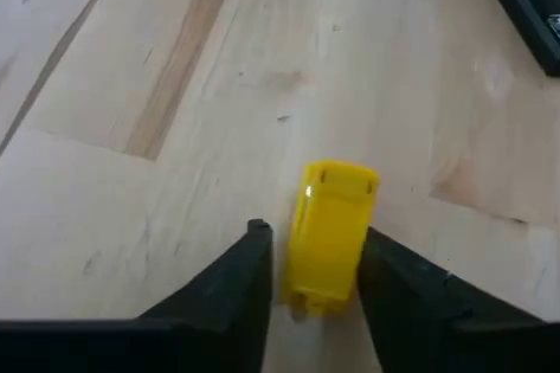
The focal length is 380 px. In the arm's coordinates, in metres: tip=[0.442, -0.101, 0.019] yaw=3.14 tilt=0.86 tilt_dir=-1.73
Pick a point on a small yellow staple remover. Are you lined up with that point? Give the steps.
Small yellow staple remover: at (330, 213)
Going straight down, the gripper lands at: (315, 240)
Gap right in the image: about 0.001 m
Gap up in the image: about 0.005 m
Image right, in the arm's axes = (cos(yaw), sin(yaw)) = (cos(3.14), sin(3.14)) = (-1.000, 0.002)
Image up, in the arm's axes = (-sin(yaw), cos(yaw)) = (-0.002, -1.000)
Move = gap right * image right + gap up * image up = 0.001 * (-1.000, 0.002) + 0.005 * (-0.002, -1.000) = (-0.001, -0.005) m
Goal = tip + move = (0.442, -0.101) + (-0.001, -0.005) = (0.441, -0.106) m
Distance to move = sqrt((-0.001)^2 + (-0.005)^2) = 0.005 m
Lined up (within 0.02 m)? 0.005 < 0.02, so yes
